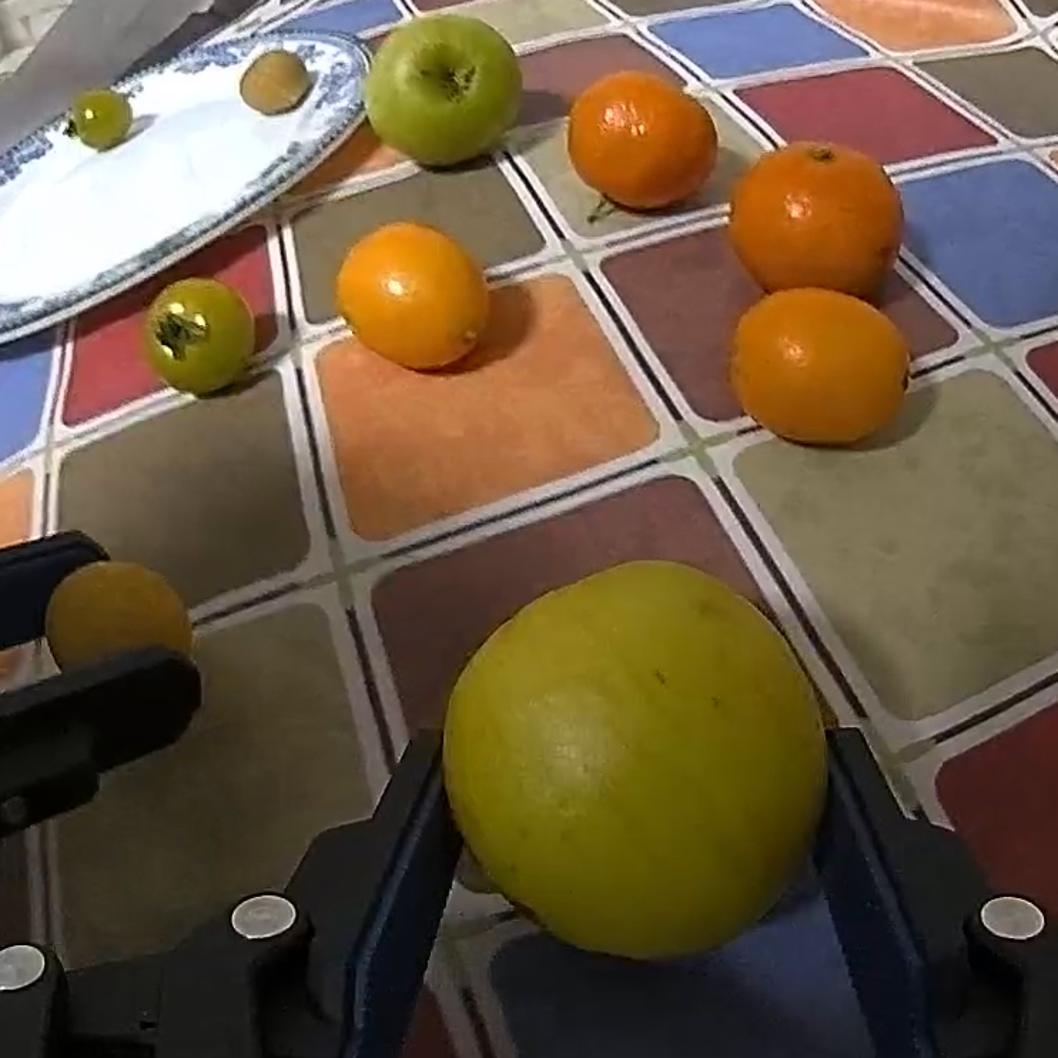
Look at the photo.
Question: If a person carried the big yellow-green fruit at (635,730) to the plate at (56,228), would they be moving it farther from the camera or closer to the camera?
Answer: farther

Question: To be placed on the green apple, does the big yellow-green fruit at (635,730) have to go down or up in the frame?
Answer: up

Question: Horizontally in the image, is the plate at (56,228) on the left or the right of the green apple?
Answer: left

Question: which way does the green apple need to move to get to the big yellow-green fruit at (635,730)? left or right?
Answer: right

